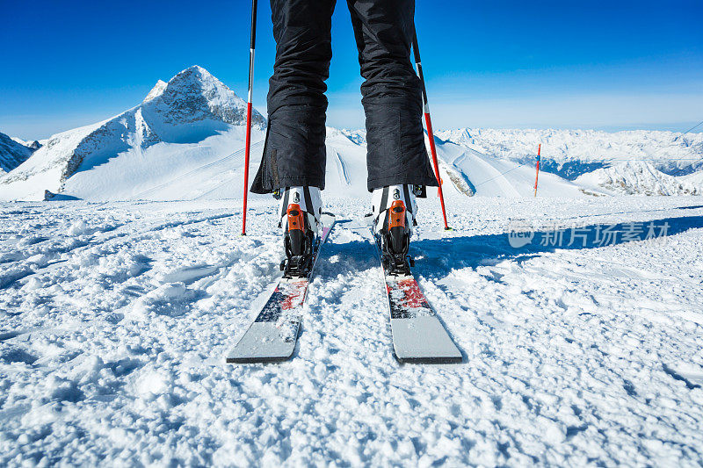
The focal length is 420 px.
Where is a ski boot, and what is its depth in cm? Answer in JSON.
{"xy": [300, 229], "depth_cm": 124.2}
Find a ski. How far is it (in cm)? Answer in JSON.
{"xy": [279, 315], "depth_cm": 98.6}
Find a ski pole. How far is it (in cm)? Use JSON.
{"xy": [430, 126], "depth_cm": 171.1}
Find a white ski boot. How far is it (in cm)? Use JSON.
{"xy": [394, 226], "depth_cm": 123.0}
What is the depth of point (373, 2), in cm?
122.5
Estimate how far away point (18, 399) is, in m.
0.694
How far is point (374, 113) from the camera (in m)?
1.288
